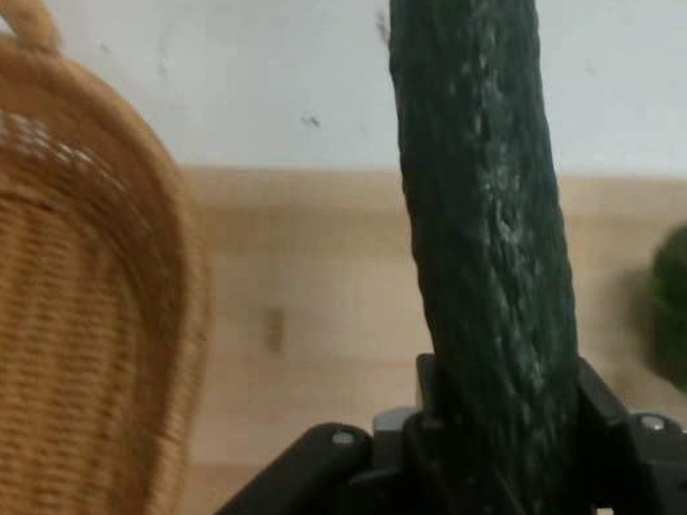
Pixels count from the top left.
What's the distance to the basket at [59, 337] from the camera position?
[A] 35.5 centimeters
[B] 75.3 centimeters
[A] 35.5 centimeters
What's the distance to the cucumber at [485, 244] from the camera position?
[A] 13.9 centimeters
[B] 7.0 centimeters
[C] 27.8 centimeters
[A] 13.9 centimeters
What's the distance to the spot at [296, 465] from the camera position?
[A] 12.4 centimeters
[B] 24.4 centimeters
[A] 12.4 centimeters
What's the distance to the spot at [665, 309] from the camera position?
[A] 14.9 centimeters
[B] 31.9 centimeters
[B] 31.9 centimeters
